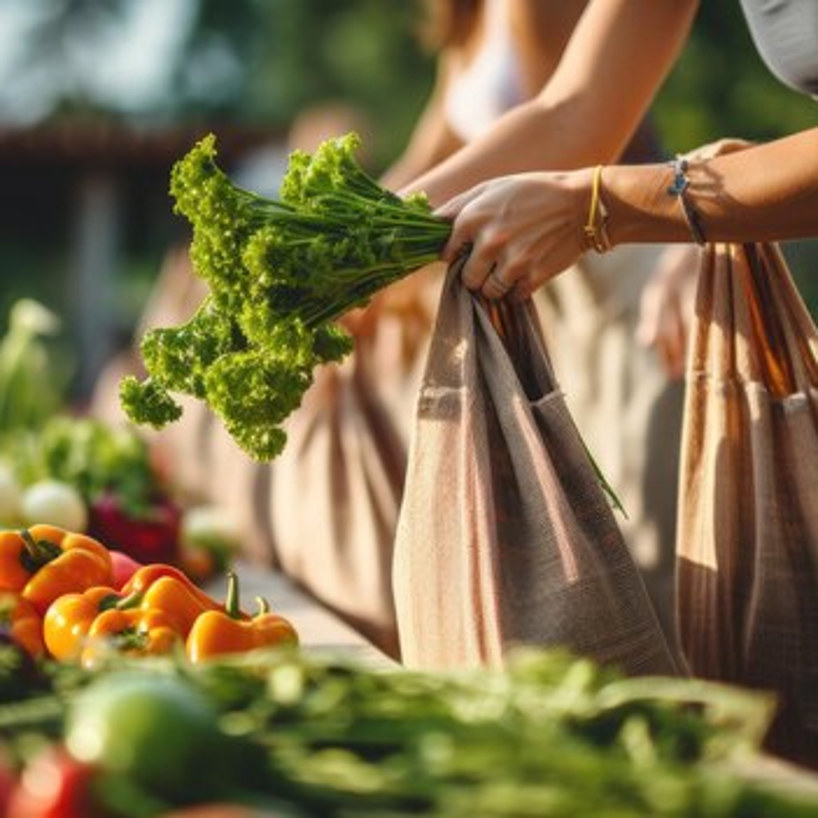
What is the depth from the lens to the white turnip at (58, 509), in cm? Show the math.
Edge pixels: (19, 506), (86, 506)
Actual span across the line of sight ~ 16.1 cm
Apparent span = 86 - 19 = 67 px
Focal length ~ 1420 px
Depth = focal length * actual span / apparent span = 1420 * 16.1 / 67 = 341.2 cm
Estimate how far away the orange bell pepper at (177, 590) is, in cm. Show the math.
Edge pixels: (130, 576), (221, 609)
Actual span across the line of sight ~ 14.4 cm
Apparent span = sqrt((221 - 130)**2 + (609 - 576)**2) = 97 px
Depth = focal length * actual span / apparent span = 1420 * 14.4 / 97 = 210.8 cm
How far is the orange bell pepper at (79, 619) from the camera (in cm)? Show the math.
Edge pixels: (104, 586), (53, 658)
Actual span across the line of sight ~ 12.4 cm
Apparent span = sqrt((104 - 53)**2 + (658 - 586)**2) = 88 px
Depth = focal length * actual span / apparent span = 1420 * 12.4 / 88 = 200.1 cm
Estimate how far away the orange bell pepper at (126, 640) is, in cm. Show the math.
Edge pixels: (80, 649), (185, 636)
Actual span across the line of sight ~ 14.1 cm
Apparent span = sqrt((185 - 80)**2 + (649 - 636)**2) = 106 px
Depth = focal length * actual span / apparent span = 1420 * 14.1 / 106 = 188.9 cm
